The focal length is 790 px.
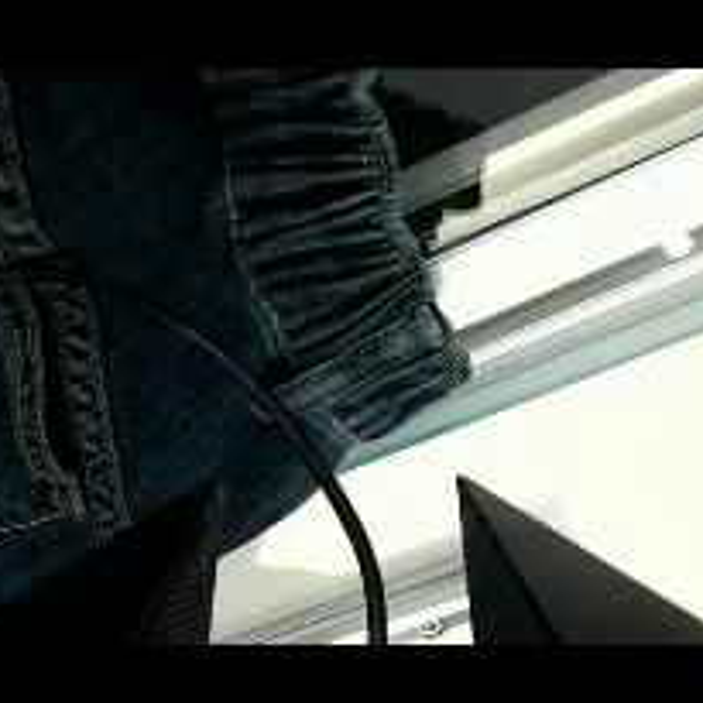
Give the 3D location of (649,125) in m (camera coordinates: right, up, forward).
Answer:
(0.076, 0.058, 0.211)

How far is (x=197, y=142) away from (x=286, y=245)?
0.031 m

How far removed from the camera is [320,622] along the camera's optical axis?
28.2 centimetres

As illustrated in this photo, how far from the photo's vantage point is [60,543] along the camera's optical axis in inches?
9.27

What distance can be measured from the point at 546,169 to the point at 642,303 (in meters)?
0.053

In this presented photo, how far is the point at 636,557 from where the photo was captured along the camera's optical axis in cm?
28.0

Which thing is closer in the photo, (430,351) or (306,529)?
(430,351)

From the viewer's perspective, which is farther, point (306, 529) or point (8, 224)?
point (306, 529)

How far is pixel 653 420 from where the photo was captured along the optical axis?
0.255 metres

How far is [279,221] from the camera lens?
183 millimetres

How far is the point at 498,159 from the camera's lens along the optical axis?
20.9 cm

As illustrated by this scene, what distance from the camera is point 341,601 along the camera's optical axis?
0.915 ft

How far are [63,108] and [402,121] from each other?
0.081 metres

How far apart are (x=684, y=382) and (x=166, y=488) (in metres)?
0.161

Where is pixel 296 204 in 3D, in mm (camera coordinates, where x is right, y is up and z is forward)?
(-13, 34, 181)

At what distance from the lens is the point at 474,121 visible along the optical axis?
203 mm

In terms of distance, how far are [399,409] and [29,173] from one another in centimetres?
10.5

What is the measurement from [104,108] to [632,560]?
0.226 meters

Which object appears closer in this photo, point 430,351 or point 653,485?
point 430,351

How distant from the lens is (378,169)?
0.179m

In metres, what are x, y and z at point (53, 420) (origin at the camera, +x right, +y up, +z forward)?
(-0.083, -0.019, 0.215)
